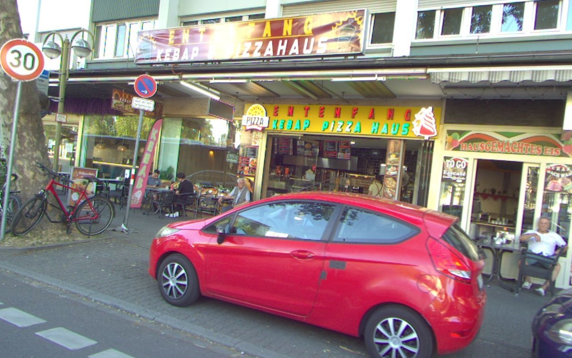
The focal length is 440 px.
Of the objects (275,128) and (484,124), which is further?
(275,128)

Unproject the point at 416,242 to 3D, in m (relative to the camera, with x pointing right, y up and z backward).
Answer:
(1.17, -0.54, -3.94)

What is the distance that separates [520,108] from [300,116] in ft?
15.7

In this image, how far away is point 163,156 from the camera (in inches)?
523

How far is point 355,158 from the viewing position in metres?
16.0

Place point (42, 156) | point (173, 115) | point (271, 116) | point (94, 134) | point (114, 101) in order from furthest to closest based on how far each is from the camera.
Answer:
point (94, 134) > point (114, 101) > point (173, 115) > point (271, 116) > point (42, 156)

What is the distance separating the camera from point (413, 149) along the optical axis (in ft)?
48.9

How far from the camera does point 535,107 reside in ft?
28.0

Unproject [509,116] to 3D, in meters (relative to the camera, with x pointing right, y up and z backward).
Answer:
(4.37, 1.17, -8.67)

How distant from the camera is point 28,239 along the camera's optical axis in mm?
6959

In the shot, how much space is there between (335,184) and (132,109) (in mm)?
7496

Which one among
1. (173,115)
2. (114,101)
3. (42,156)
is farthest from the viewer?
(114,101)

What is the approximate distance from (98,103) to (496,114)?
11.9 m

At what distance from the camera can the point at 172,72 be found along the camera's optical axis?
32.5ft

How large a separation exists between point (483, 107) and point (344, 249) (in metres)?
6.25

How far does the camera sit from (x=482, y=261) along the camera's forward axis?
4.13 m

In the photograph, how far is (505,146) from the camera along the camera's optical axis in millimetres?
8704

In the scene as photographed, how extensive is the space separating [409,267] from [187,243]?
7.90 feet

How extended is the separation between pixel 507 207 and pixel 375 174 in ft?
14.5

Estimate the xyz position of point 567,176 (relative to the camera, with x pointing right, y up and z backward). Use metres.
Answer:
(5.20, 0.03, -8.18)

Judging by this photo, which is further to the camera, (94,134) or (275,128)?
(94,134)

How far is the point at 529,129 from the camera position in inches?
335
